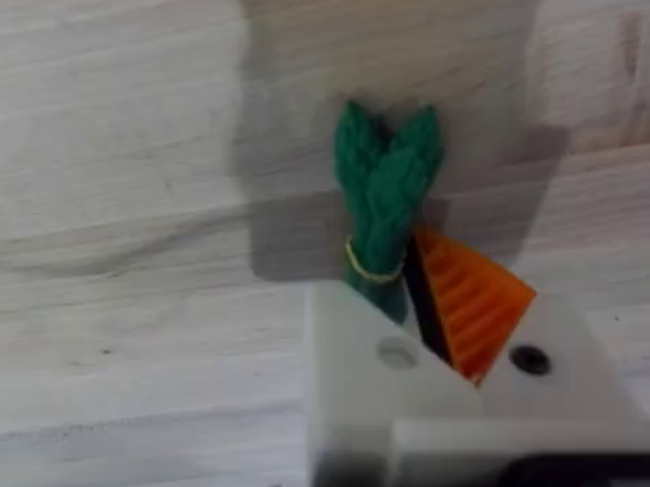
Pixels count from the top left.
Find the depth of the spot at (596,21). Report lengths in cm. 16 cm
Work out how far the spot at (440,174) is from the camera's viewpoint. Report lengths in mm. 182 mm
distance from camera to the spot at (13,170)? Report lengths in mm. 165 mm
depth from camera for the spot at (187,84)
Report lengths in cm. 15 cm
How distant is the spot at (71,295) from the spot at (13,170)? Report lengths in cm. 6 cm
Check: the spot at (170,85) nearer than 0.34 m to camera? yes
